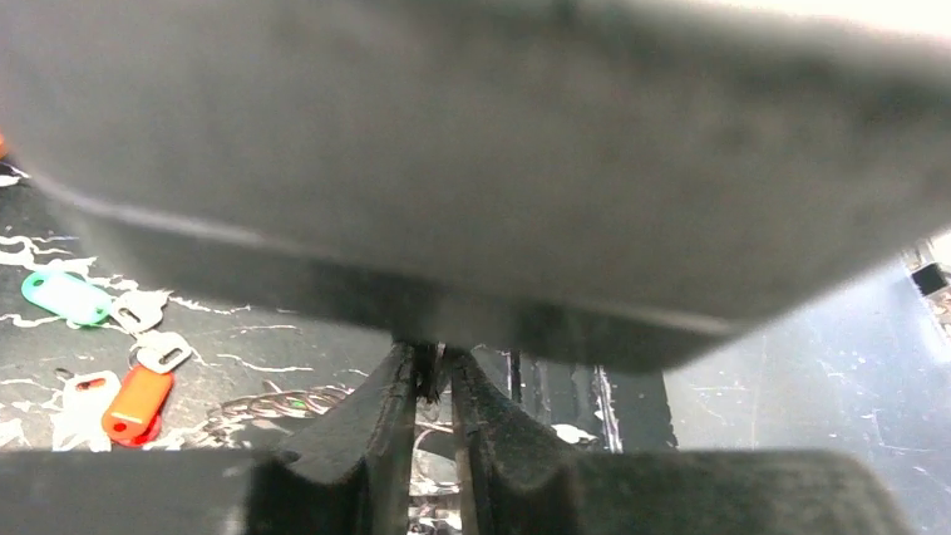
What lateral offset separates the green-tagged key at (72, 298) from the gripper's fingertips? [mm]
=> 201 millimeters left
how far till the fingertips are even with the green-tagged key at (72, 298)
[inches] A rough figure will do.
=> 4 inches
